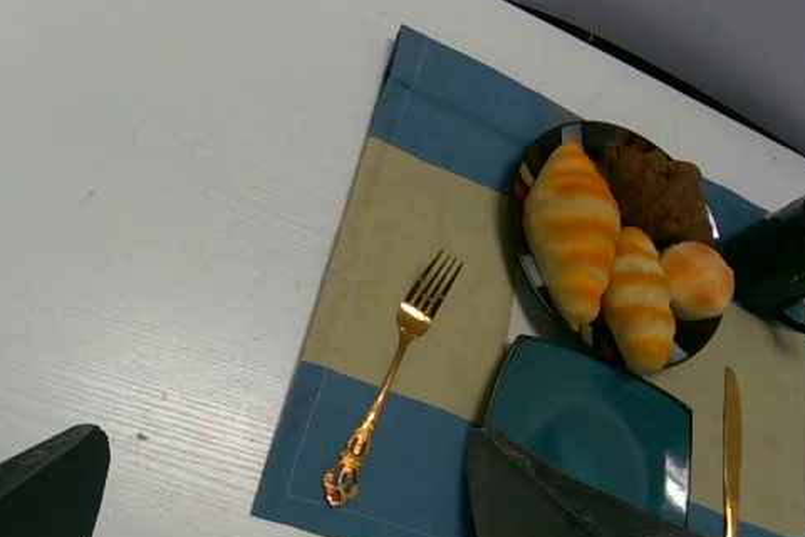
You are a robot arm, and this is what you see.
distance, fingertips to the teal square plate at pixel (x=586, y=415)	410 mm
distance, fingertips to the gold fork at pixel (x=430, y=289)	372 mm
